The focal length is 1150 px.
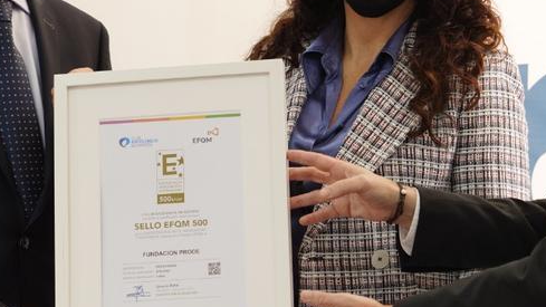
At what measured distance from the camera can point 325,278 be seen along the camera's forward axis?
6.52 feet

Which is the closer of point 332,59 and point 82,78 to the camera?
point 82,78

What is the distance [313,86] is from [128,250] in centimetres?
52

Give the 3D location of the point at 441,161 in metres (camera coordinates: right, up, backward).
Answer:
(0.29, -0.01, -1.98)

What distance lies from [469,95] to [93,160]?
2.14ft

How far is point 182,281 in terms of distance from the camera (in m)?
1.79

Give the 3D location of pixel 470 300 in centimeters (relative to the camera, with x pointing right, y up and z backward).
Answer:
(28, -21, -161)

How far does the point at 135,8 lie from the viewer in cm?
353

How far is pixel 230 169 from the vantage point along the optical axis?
180 cm

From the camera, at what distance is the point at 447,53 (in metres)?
2.01

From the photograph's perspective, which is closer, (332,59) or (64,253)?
(64,253)

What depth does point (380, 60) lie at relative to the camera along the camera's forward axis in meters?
2.07

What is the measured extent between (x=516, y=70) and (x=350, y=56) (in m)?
0.31

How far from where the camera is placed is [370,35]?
2.12m

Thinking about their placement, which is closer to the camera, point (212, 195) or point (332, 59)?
point (212, 195)

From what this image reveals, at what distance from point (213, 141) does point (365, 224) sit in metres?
0.34

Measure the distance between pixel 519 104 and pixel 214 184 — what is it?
593 mm

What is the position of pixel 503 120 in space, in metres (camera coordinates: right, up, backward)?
(0.40, 0.06, -1.98)

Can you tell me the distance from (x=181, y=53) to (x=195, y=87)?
5.67 feet

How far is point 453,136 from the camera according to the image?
6.52 feet

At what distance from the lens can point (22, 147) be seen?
1.86 metres
